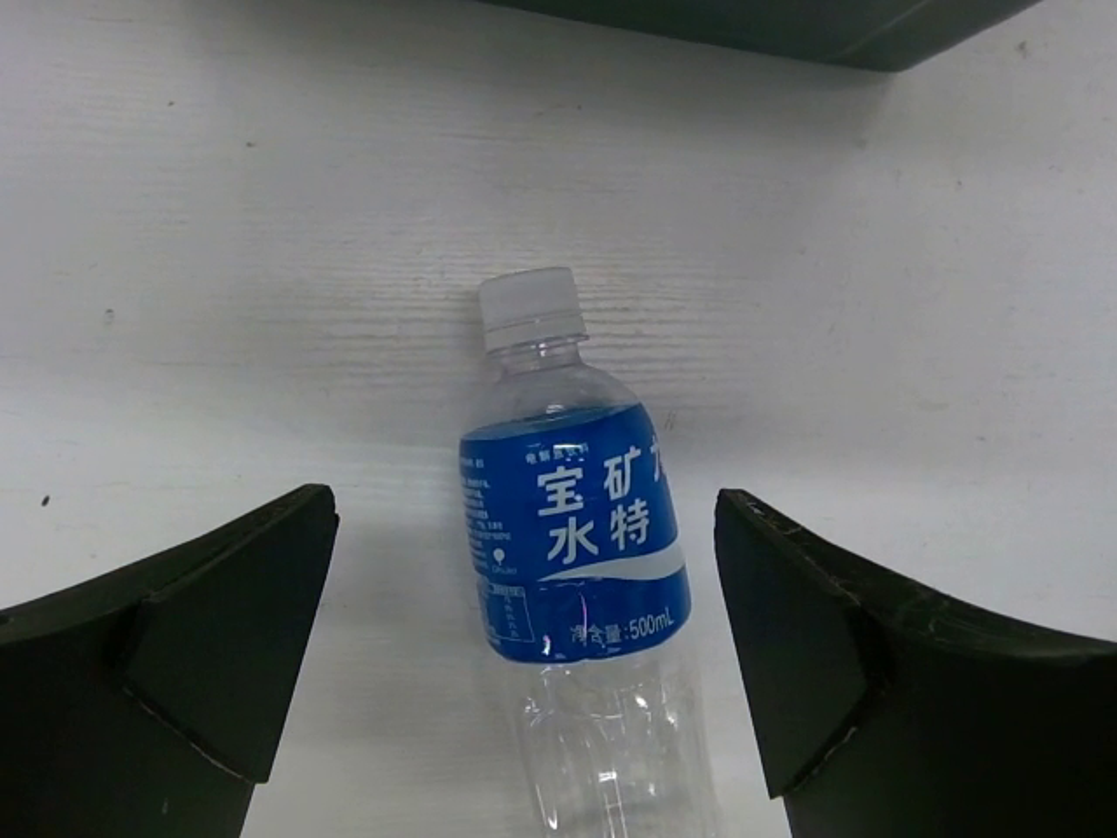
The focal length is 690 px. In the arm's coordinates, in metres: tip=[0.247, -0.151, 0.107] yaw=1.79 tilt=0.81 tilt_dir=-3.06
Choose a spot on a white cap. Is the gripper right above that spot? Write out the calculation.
White cap: at (529, 306)
Spot straight below the gripper: (507, 474)
Offset right in the image ≈ 0.010 m
Offset up in the image ≈ 0.050 m
Image right, in the arm's axes = (cos(yaw), sin(yaw)) = (cos(1.79), sin(1.79)) = (-0.217, 0.976)
Image up, in the arm's axes = (-sin(yaw), cos(yaw)) = (-0.976, -0.217)
Move = offset right * image right + offset up * image up = 0.010 * (-0.217, 0.976) + 0.050 * (-0.976, -0.217) = (-0.051, -0.001) m
Goal = tip + move = (0.247, -0.151) + (-0.051, -0.001) = (0.196, -0.152) m
Length of the move = sqrt((-0.051)^2 + (-0.001)^2) = 0.051 m
Lined up (within 0.02 m)? 0.051 >= 0.02, so no
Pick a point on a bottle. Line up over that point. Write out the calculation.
Bottle: at (580, 566)
Spot straight below the gripper: (507, 474)
Offset right in the image ≈ 0.020 m
Offset up in the image ≈ -0.025 m
Image right, in the arm's axes = (cos(yaw), sin(yaw)) = (cos(1.79), sin(1.79)) = (-0.217, 0.976)
Image up, in the arm's axes = (-sin(yaw), cos(yaw)) = (-0.976, -0.217)
Move = offset right * image right + offset up * image up = 0.020 * (-0.217, 0.976) + (-0.025) * (-0.976, -0.217) = (0.020, 0.025) m
Goal = tip + move = (0.247, -0.151) + (0.020, 0.025) = (0.267, -0.126) m
Length of the move = sqrt(0.020^2 + 0.025^2) = 0.032 m
Lined up before moving (within 0.02 m)? 0.032 >= 0.02, so no
